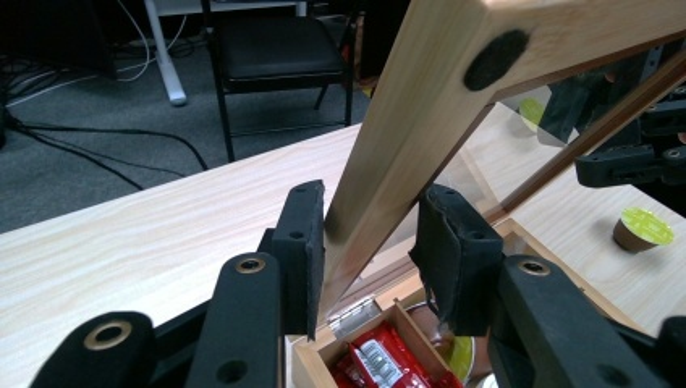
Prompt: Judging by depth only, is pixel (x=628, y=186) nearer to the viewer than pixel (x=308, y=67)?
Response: yes

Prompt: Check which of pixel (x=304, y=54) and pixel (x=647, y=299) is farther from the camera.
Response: pixel (x=304, y=54)

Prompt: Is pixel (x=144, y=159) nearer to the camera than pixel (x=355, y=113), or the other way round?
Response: pixel (x=144, y=159)

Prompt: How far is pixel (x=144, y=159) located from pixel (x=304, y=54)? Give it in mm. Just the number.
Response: 725

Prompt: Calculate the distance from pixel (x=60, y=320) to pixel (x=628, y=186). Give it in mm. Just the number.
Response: 681

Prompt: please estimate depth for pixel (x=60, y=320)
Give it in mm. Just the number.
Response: 292

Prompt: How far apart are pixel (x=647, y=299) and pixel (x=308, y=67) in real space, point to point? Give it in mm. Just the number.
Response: 976

